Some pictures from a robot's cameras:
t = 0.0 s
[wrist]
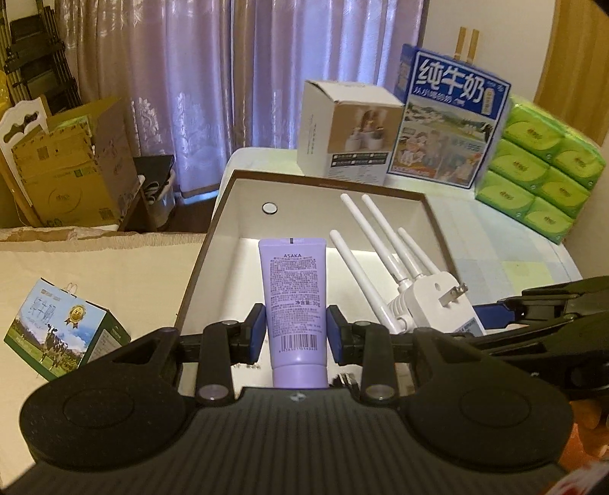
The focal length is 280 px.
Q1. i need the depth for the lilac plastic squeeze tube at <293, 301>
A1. 15.1 centimeters

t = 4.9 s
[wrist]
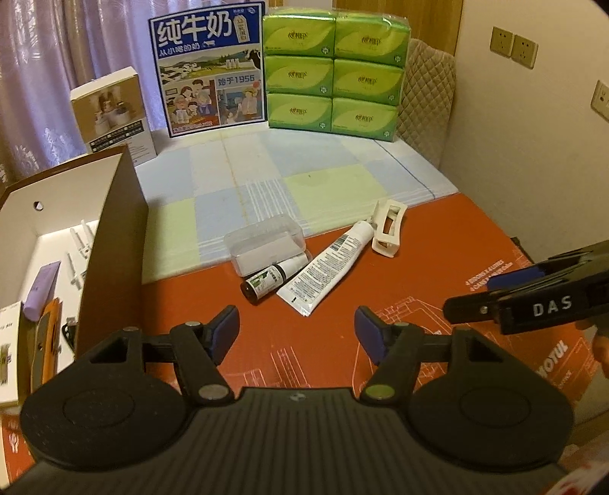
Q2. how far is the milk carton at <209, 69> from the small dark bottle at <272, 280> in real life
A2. 44.9 centimeters

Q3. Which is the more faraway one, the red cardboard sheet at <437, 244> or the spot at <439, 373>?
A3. The red cardboard sheet at <437, 244>

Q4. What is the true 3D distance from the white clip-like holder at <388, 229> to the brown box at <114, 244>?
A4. 32.2 centimeters

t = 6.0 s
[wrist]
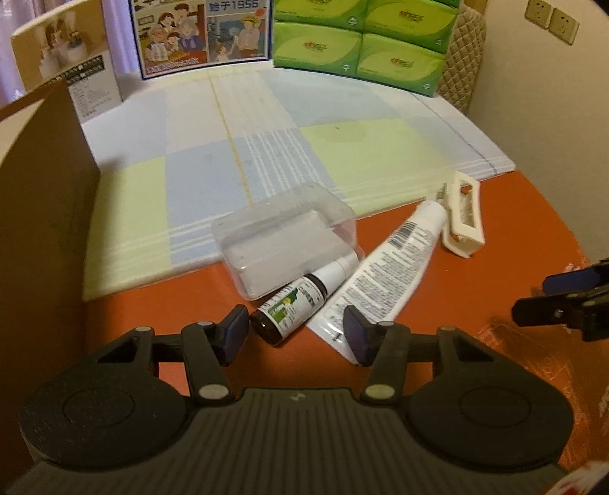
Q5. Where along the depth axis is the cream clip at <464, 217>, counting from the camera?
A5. 21.6 centimeters

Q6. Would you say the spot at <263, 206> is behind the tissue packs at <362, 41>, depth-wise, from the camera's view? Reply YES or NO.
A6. NO

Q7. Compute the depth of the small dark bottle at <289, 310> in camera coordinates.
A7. 16.1 centimeters

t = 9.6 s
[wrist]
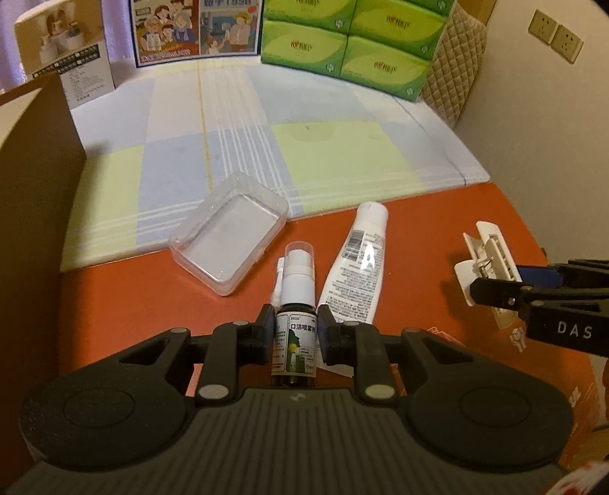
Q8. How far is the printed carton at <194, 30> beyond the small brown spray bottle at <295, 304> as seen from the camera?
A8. 20.1 centimeters

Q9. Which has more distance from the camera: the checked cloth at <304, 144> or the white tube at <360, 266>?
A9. The checked cloth

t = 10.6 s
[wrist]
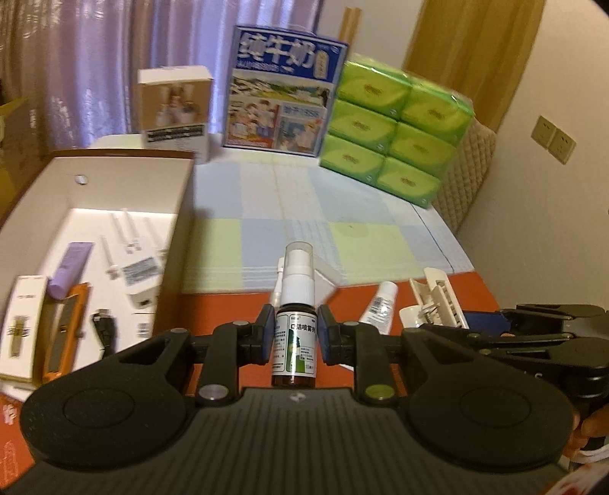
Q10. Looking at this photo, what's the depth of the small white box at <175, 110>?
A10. 43.2 centimeters

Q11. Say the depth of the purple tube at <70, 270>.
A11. 28.0 centimeters

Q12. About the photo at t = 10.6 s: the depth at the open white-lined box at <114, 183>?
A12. 36.4 centimeters

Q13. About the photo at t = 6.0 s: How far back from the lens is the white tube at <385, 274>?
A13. 19.3 centimeters

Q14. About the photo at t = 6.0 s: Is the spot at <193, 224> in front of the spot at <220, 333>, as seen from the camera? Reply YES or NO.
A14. NO

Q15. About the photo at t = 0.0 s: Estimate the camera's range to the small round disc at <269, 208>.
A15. 37.1 centimeters

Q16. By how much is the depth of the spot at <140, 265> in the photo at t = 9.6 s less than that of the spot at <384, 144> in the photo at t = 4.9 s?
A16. 34.1 centimeters

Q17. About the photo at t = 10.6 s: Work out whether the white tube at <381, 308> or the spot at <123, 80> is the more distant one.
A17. The spot at <123, 80>

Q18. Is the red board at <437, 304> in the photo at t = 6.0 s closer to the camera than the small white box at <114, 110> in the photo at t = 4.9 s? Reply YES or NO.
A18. YES

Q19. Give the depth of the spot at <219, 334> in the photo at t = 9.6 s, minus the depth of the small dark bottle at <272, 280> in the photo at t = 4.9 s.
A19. -21.0 centimeters

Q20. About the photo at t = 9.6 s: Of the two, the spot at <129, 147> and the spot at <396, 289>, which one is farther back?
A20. The spot at <129, 147>

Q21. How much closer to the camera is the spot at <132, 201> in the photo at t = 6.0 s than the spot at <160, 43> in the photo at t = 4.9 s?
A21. 17.4 centimeters

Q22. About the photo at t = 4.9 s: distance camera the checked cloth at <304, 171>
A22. 46.8 centimeters

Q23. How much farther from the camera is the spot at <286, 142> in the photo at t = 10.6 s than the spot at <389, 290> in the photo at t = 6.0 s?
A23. 42.7 centimeters

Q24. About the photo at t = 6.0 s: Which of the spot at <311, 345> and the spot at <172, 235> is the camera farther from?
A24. The spot at <172, 235>

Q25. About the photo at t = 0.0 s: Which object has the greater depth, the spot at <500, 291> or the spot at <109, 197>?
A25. The spot at <109, 197>

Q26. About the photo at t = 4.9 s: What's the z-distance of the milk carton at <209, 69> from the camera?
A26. 47.4 centimeters

